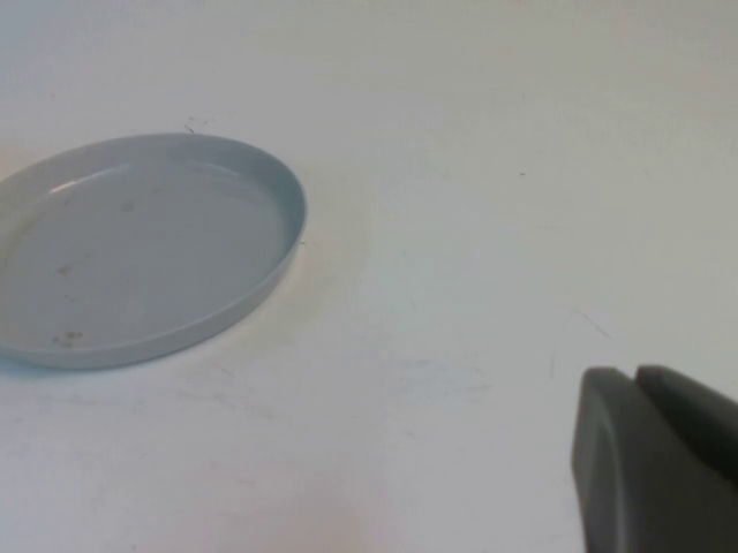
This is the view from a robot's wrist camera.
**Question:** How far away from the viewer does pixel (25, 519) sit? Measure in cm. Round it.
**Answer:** 26 centimetres

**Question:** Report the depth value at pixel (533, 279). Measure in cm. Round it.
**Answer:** 35 centimetres

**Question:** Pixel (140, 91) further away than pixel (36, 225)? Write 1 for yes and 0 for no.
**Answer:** 1

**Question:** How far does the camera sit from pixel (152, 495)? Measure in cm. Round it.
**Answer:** 26 centimetres

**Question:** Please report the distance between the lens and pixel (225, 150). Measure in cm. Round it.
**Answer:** 42 centimetres

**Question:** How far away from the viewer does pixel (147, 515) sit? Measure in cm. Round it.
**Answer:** 26 centimetres

